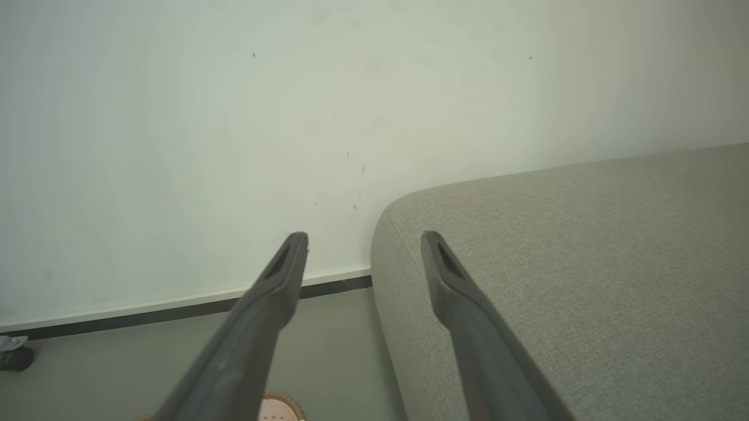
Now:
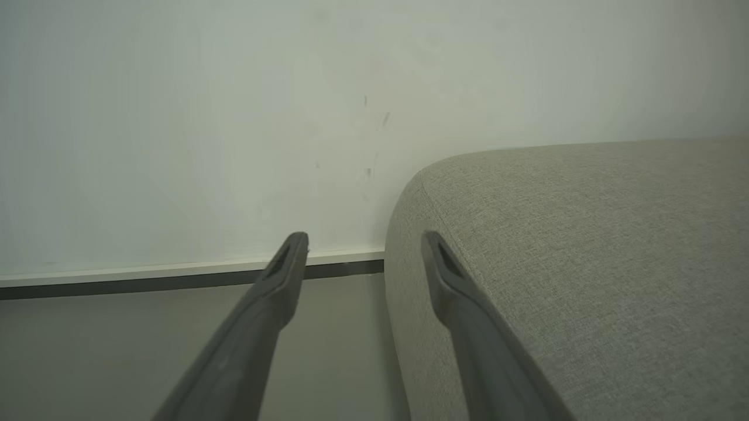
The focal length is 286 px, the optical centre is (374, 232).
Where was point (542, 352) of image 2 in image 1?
hidden
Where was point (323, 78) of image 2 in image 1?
[316, 146]
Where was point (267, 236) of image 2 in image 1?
hidden
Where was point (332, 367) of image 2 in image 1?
[340, 361]
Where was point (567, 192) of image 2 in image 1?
[471, 212]
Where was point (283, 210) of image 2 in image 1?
hidden
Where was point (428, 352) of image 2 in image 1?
[396, 317]
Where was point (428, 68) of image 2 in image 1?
[389, 132]
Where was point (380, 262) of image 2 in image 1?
[369, 278]
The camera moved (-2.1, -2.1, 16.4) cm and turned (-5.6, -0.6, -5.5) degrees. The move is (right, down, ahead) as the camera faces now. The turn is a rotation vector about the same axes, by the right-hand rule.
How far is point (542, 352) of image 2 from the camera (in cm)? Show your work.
In image 1: hidden, so can't triangulate
Depth: about 16.0 cm
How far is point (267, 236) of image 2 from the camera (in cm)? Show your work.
In image 1: hidden, so can't triangulate
Depth: about 58.7 cm
